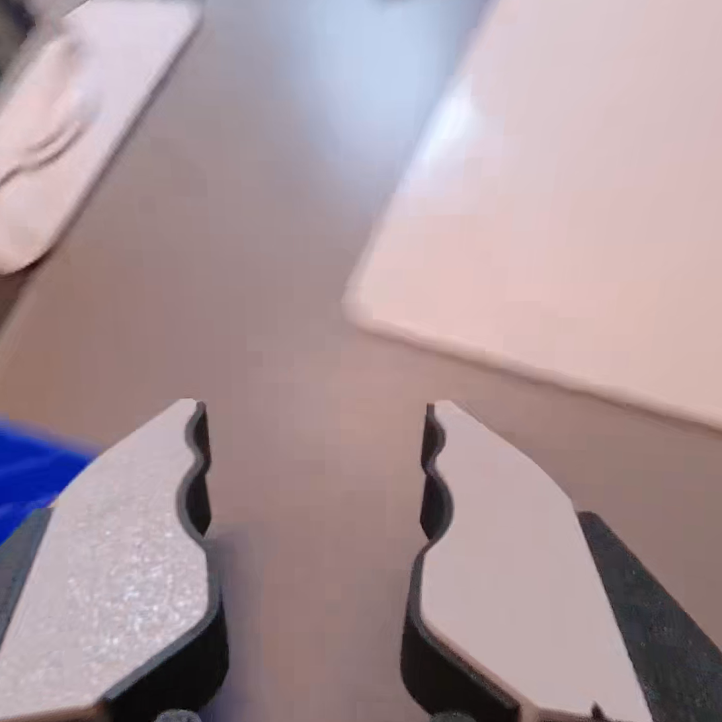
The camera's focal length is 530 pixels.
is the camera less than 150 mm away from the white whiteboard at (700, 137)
No.
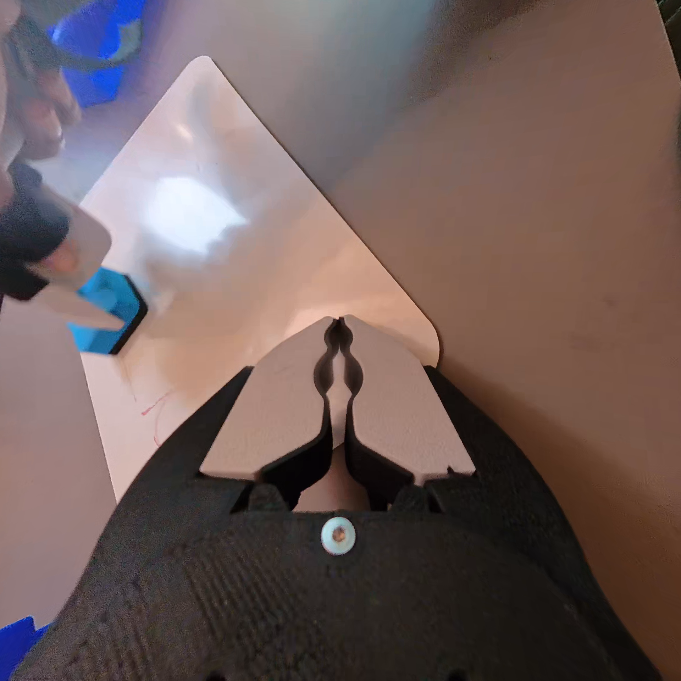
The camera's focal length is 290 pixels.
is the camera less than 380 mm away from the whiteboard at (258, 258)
Yes.
